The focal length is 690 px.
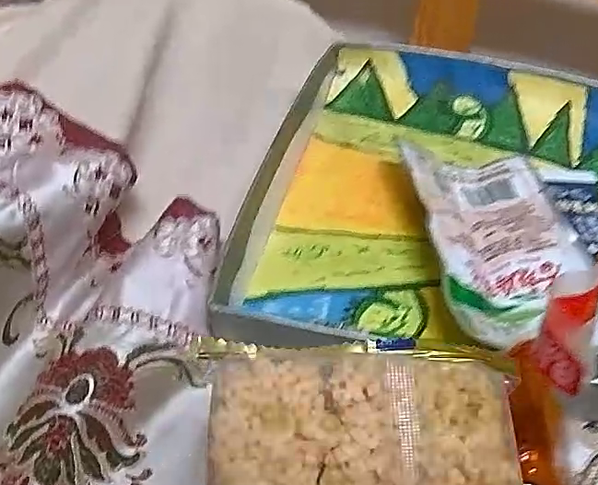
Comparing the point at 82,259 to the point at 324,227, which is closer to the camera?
the point at 82,259

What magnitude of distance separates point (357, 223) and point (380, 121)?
0.330ft

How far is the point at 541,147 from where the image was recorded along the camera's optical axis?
423 millimetres

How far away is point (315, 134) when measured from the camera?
0.429m

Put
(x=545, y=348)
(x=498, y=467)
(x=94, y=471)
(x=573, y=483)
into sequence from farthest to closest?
(x=573, y=483) > (x=94, y=471) > (x=545, y=348) > (x=498, y=467)

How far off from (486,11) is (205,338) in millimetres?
341

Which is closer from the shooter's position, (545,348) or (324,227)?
(545,348)

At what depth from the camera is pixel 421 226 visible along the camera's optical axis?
368 mm

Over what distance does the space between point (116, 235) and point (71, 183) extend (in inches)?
1.55

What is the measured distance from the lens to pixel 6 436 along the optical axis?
0.794 ft

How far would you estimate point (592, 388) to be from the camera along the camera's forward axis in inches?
10.12

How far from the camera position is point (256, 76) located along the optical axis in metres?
0.433

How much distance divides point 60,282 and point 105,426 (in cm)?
10.2

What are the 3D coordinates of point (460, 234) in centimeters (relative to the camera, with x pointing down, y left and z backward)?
(-0.5, -8.0, -33.7)

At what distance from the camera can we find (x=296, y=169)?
1.315 feet

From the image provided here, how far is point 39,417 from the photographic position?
23.7cm

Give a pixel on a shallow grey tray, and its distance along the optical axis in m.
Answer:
(268,205), 0.362 m

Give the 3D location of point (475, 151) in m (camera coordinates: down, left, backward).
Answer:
(-0.059, -0.109, -0.419)
